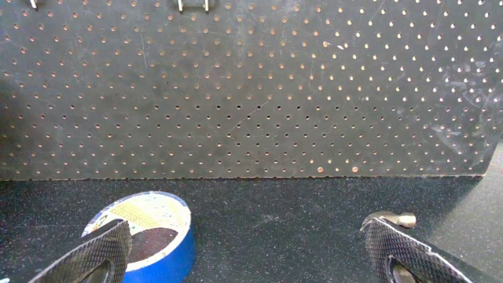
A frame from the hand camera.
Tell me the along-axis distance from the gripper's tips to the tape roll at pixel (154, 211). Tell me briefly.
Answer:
About 0.130 m, forward only.
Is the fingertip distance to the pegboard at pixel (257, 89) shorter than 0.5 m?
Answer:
Yes.
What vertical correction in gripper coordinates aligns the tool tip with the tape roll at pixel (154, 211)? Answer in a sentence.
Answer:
You'd move 0.117 m down.
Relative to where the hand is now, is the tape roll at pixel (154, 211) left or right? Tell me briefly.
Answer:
Left, no doubt.
